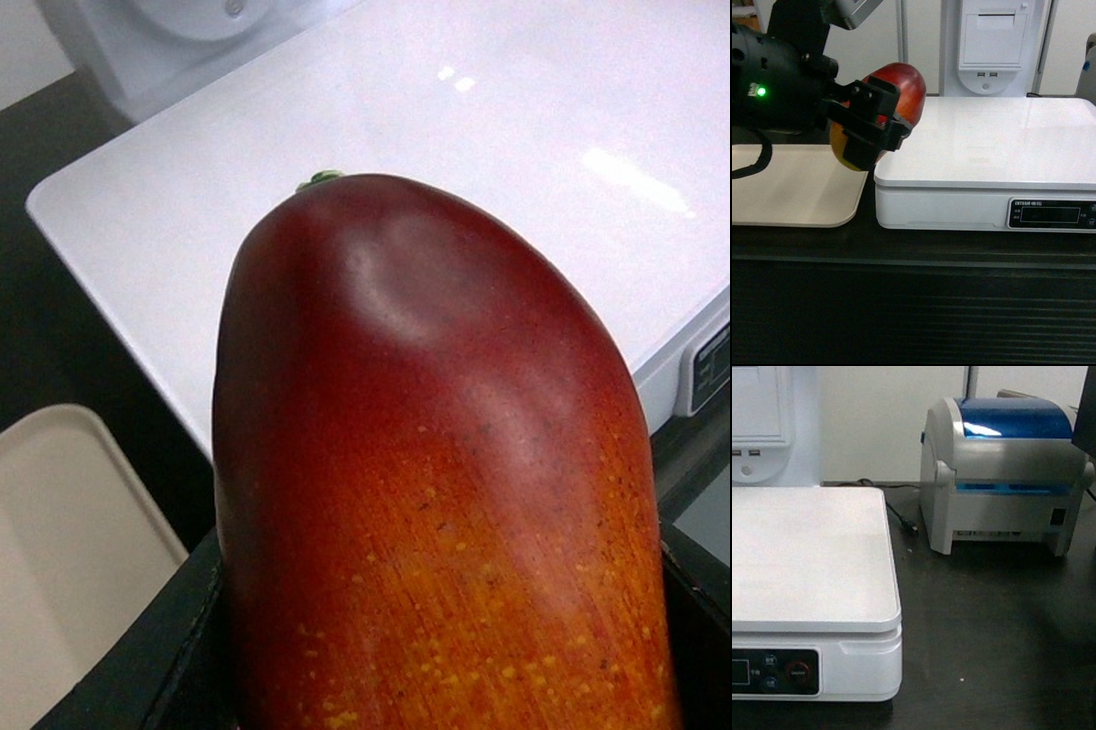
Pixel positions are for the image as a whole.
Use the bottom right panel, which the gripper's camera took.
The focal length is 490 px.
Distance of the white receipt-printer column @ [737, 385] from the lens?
It's about 567 millimeters away.
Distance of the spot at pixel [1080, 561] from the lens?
It's about 647 millimeters away.
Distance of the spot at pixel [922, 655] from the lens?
It's about 456 millimeters away.
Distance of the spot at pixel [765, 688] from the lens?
It's about 354 millimeters away.
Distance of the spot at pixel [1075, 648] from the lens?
It's about 487 millimeters away.
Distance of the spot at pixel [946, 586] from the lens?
It's about 571 millimeters away.
